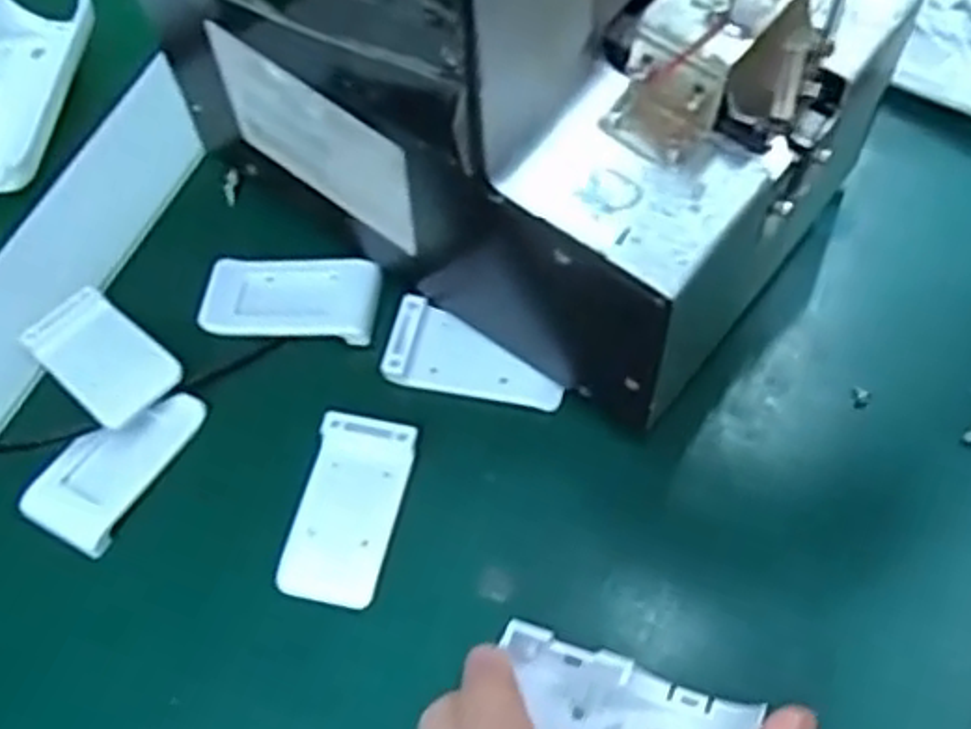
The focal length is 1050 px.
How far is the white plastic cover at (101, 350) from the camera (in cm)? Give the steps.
Edge pixels: (54, 308), (153, 405)
Actual span: about 4.3 cm
Span in the image = sqrt((153 - 54)^2 + (405 - 308)^2) = 139 px
Distance = focal length * actual span / span in the image = 1050 * 4.3 / 139 = 32.5 cm
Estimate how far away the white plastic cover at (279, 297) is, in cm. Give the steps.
Edge pixels: (205, 290), (378, 303)
Actual span: about 5.5 cm
Span in the image = sqrt((378 - 205)^2 + (303 - 290)^2) = 173 px
Distance = focal length * actual span / span in the image = 1050 * 5.5 / 173 = 33.4 cm
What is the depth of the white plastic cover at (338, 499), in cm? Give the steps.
Edge pixels: (375, 419), (319, 603)
Actual span: about 5.6 cm
Span in the image = sqrt((375 - 319)^2 + (603 - 419)^2) = 192 px
Distance = focal length * actual span / span in the image = 1050 * 5.6 / 192 = 30.6 cm
